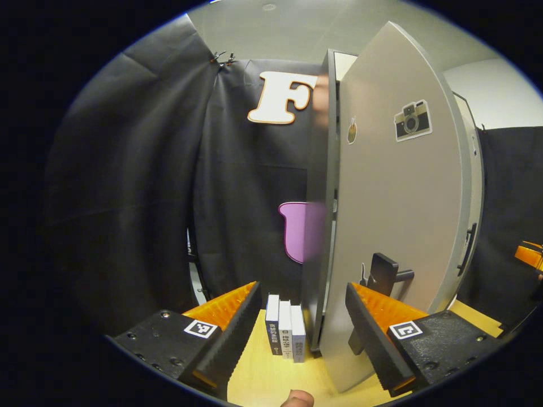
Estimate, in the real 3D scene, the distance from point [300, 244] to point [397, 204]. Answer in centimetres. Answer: Approximately 55.4cm.
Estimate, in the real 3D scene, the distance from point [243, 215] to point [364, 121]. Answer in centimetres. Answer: Approximately 55.4cm.
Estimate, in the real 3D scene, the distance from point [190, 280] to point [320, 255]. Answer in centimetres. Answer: Approximately 55.8cm.
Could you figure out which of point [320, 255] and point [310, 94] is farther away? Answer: It's point [310, 94].
